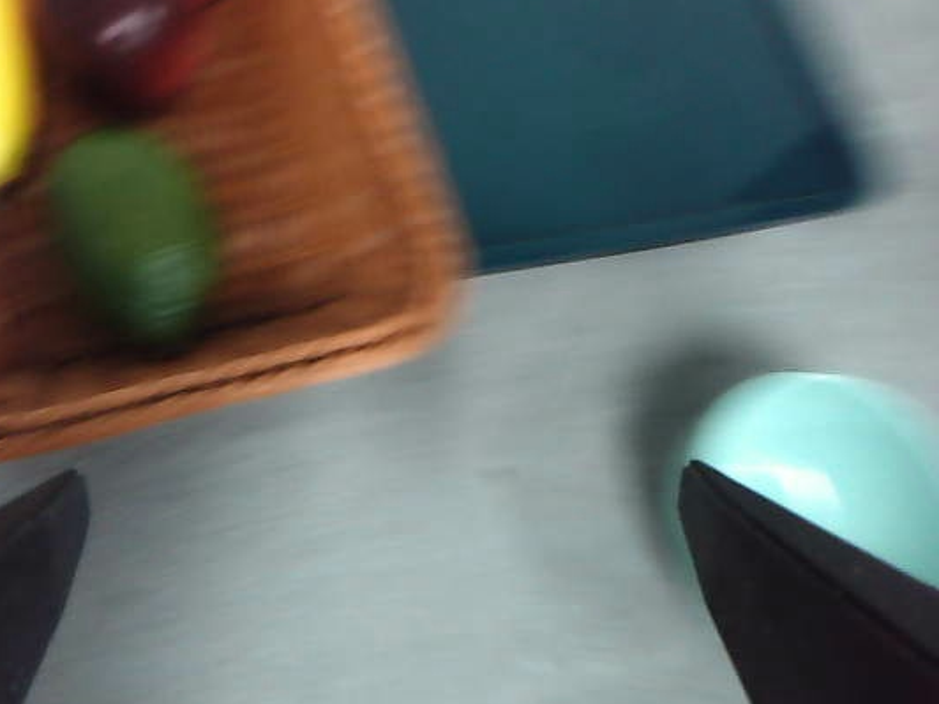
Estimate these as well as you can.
Query: Which word, right or left, makes 'the avocado is not to the ___ of the gripper' true from the camera's view? Return JSON.
Result: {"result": "right"}
Query: If the camera rolled a half turn around its lens axis, which side of the image would the avocado be on, left or right? Return JSON.
Result: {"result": "right"}
